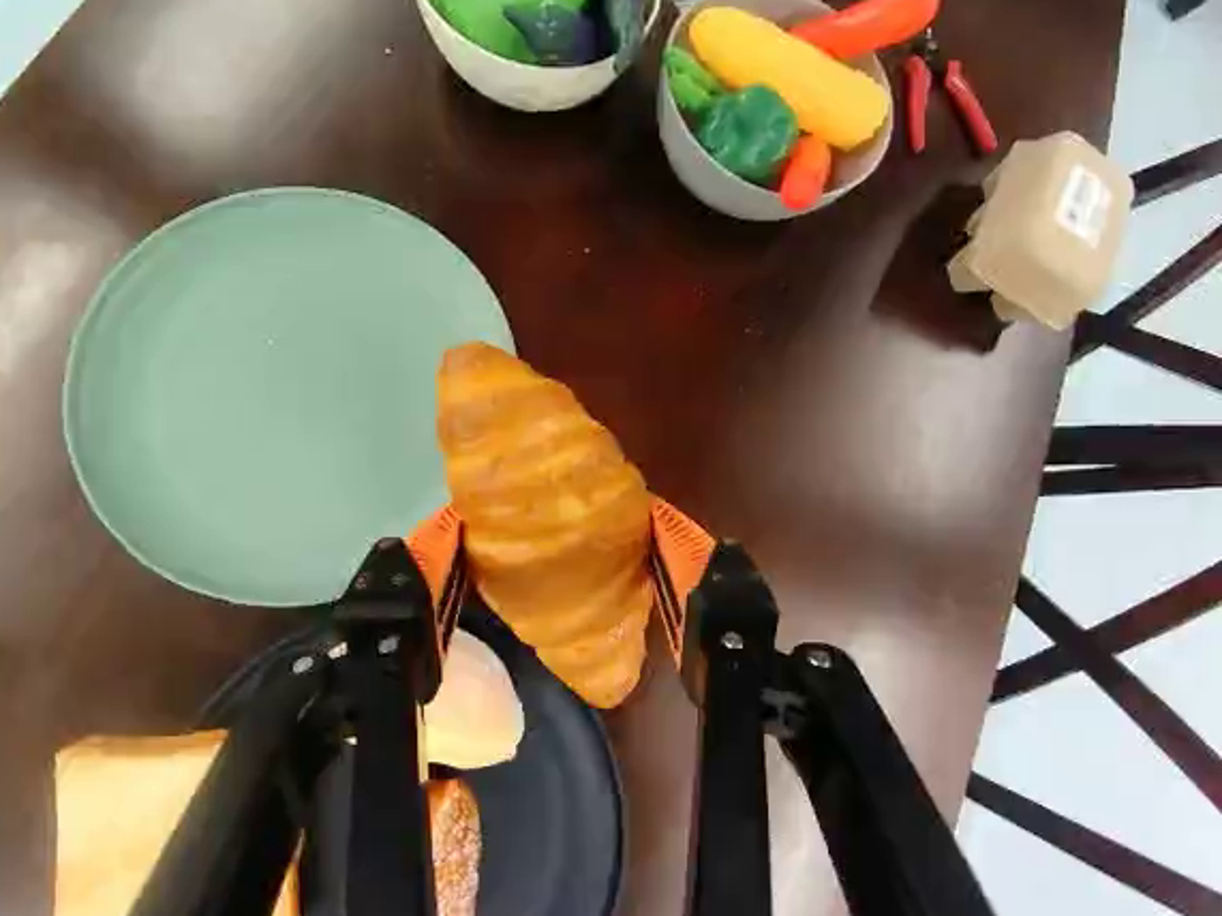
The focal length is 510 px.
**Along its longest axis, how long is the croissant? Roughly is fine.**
around 13 cm

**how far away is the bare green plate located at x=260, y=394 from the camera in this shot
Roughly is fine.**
around 32 cm

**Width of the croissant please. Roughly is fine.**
around 6 cm

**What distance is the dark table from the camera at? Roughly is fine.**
around 38 cm

